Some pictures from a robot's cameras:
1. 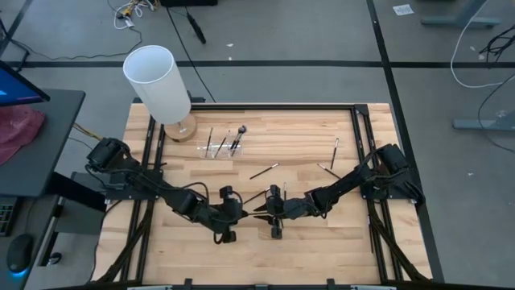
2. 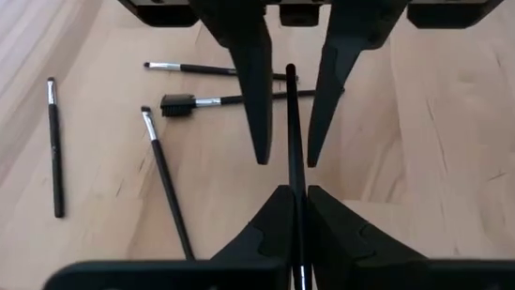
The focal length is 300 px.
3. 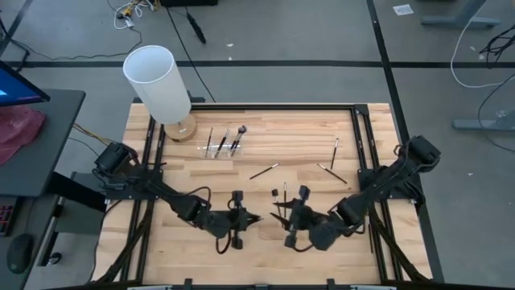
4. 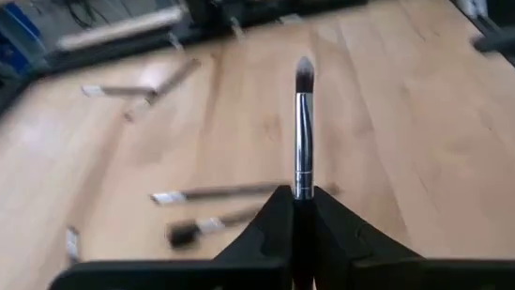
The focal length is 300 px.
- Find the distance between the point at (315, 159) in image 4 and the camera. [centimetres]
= 28.3
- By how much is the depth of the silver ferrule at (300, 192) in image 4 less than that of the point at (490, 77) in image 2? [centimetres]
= 15.5
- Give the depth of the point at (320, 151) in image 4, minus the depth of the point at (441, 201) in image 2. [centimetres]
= 8.8
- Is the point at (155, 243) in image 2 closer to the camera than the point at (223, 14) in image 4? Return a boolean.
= True
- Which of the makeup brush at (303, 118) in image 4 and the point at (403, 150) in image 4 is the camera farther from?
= point at (403, 150) in image 4
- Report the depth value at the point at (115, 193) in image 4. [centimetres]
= 32.8
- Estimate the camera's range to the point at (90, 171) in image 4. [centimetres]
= 36.6
